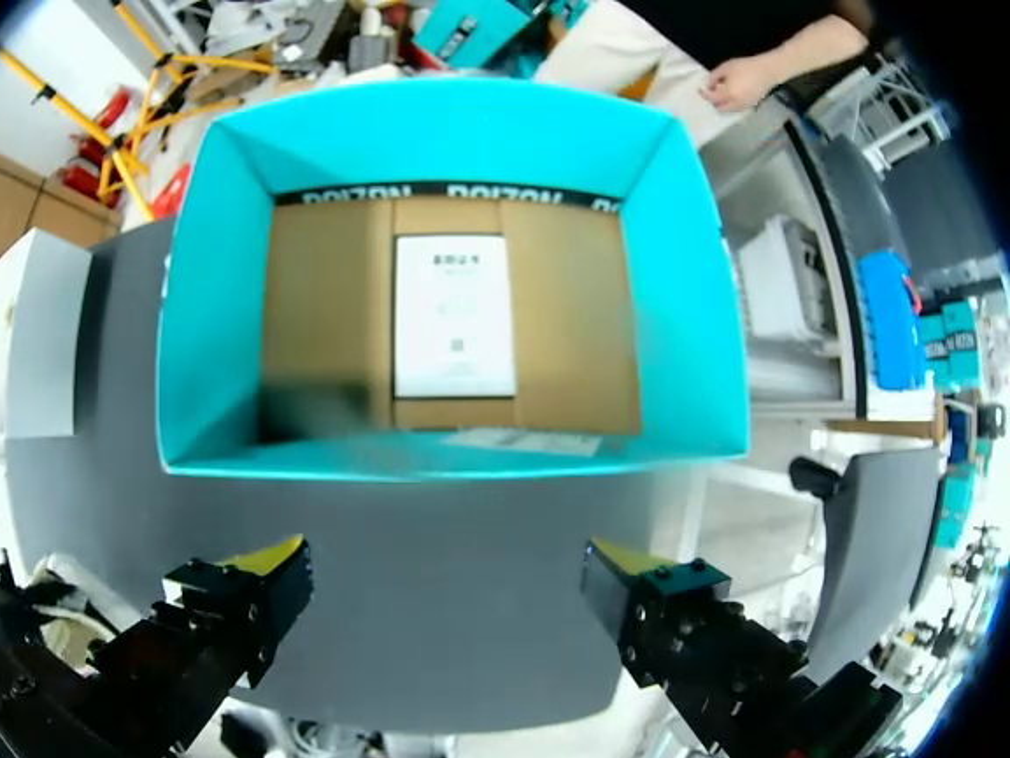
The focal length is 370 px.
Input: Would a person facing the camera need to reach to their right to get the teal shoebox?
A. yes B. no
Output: A. yes
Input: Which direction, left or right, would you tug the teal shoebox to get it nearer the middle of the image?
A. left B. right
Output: B. right
